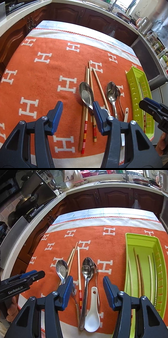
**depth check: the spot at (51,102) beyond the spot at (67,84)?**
No

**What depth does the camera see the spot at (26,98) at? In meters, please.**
About 0.149 metres

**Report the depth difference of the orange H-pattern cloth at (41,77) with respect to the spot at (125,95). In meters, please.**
About -0.076 metres

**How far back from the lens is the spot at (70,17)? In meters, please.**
About 0.601 metres

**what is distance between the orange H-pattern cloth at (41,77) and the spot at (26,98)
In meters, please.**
About 0.069 metres

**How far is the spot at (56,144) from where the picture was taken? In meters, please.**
About 0.133 metres

